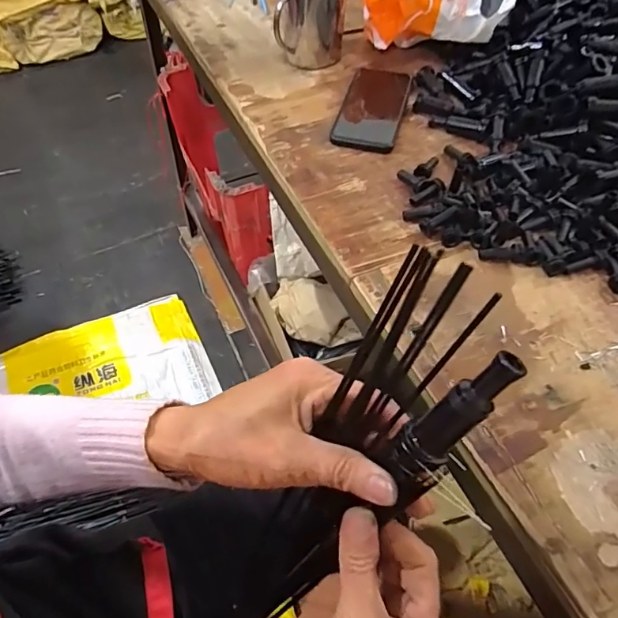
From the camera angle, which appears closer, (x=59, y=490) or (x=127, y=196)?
(x=59, y=490)

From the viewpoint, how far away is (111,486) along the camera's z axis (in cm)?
31.4

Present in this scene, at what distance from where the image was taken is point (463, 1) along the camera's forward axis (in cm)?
61.9

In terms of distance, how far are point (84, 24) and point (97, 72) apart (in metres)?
0.189

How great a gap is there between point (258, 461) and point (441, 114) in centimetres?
49.7

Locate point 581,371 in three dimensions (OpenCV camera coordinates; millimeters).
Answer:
(216, 51, 430)

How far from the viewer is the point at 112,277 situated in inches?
55.64

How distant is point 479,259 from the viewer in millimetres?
498

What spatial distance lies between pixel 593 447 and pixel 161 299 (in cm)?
111.8

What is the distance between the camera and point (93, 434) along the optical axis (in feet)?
0.935

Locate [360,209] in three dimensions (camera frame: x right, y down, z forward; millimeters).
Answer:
(50, -102, 533)

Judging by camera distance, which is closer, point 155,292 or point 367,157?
point 367,157

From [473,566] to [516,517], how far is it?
72.7 centimetres

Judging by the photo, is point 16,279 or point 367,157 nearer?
point 367,157

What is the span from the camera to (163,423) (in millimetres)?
273

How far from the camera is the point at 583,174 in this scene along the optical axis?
542mm

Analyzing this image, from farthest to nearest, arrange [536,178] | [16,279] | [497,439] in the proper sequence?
[16,279], [536,178], [497,439]

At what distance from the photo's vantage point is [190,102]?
1.087 metres

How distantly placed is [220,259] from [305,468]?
1020mm

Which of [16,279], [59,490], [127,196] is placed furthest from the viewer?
[127,196]

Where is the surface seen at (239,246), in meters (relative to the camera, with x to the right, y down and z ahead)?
(-0.175, -0.147, 1.210)

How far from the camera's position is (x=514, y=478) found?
373 mm

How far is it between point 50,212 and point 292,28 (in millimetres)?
1115
